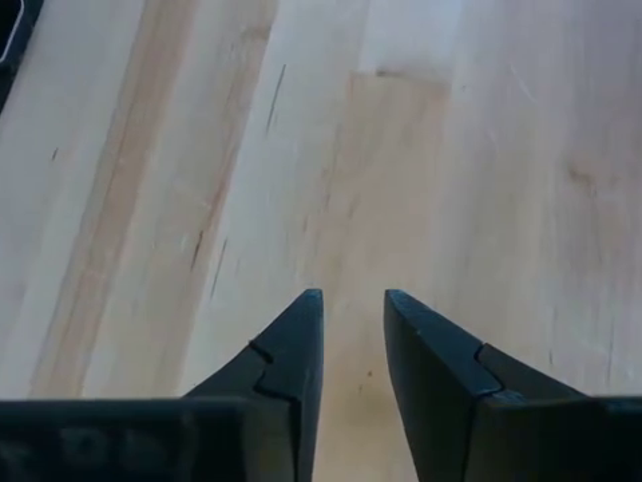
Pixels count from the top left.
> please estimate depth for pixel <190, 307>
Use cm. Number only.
18.5
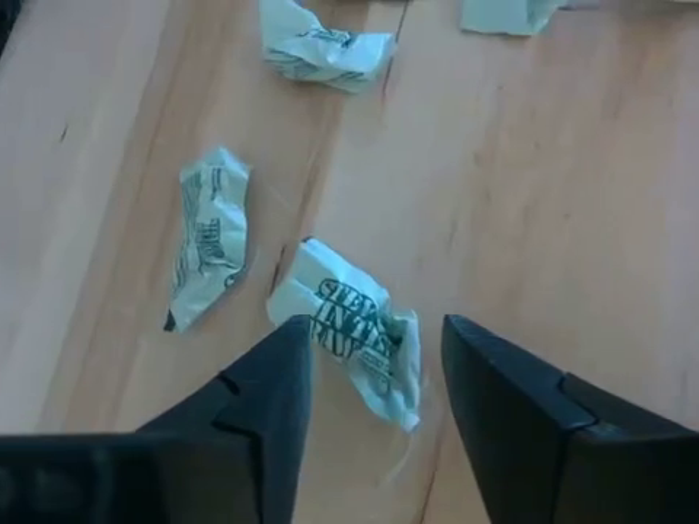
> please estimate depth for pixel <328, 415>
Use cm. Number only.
12.0
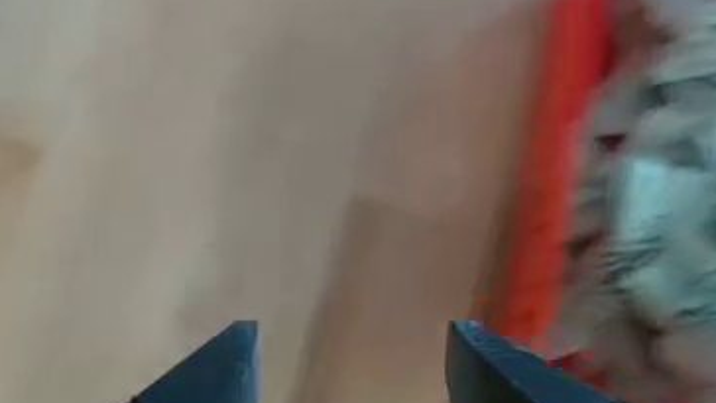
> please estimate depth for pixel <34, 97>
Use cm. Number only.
17.7
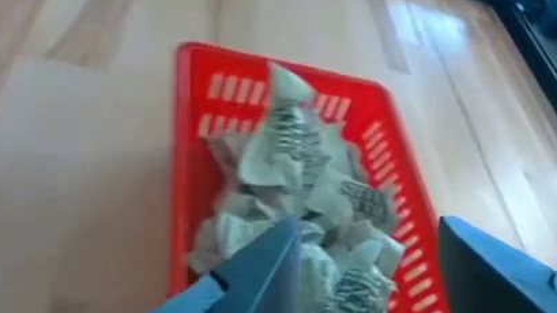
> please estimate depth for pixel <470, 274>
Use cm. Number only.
8.5
